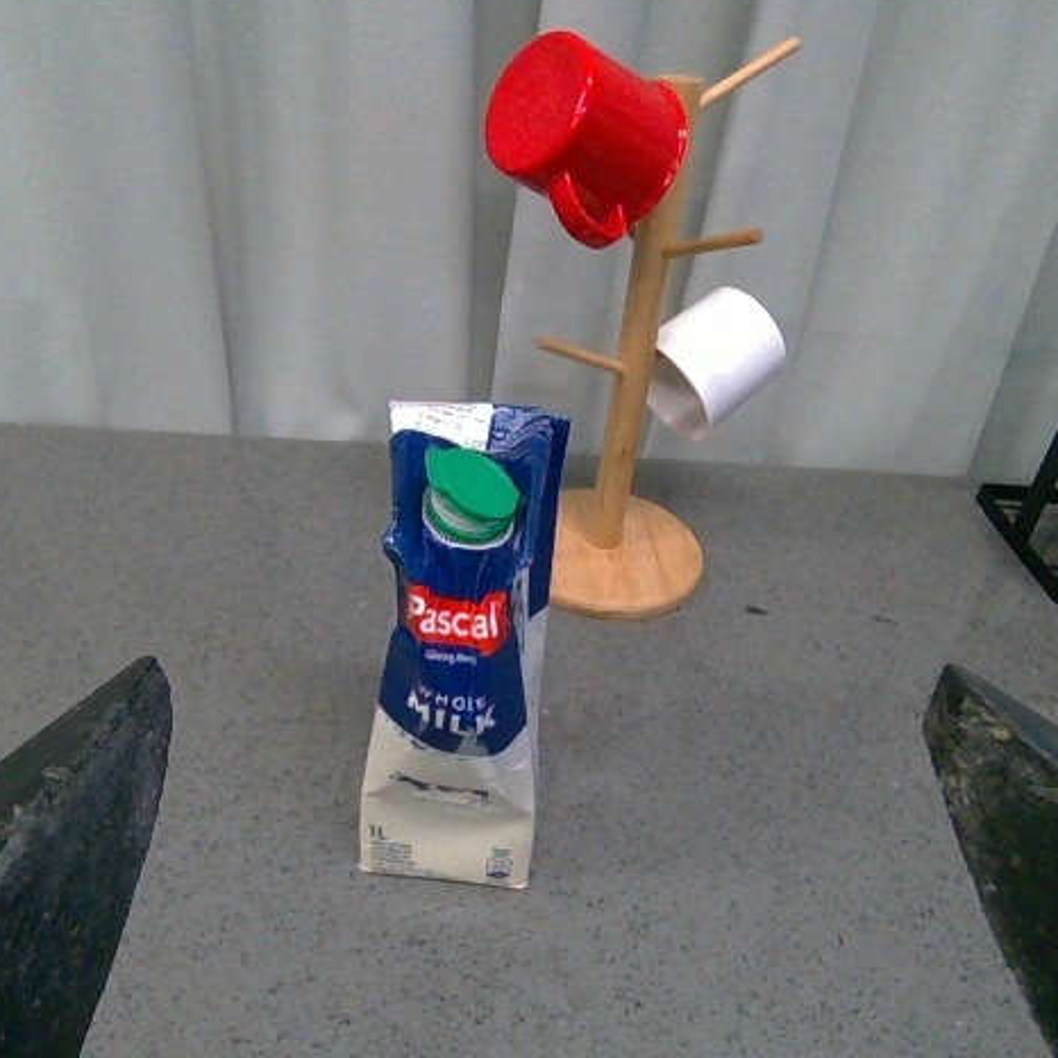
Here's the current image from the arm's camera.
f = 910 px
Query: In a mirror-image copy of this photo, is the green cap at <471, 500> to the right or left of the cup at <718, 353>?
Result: right
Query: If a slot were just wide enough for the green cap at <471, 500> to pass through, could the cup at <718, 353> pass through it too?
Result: no
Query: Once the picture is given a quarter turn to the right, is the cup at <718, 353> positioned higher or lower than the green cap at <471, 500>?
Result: lower
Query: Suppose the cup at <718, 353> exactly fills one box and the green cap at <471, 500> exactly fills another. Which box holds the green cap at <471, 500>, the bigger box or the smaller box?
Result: the smaller box
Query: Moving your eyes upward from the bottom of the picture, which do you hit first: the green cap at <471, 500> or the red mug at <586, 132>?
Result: the green cap
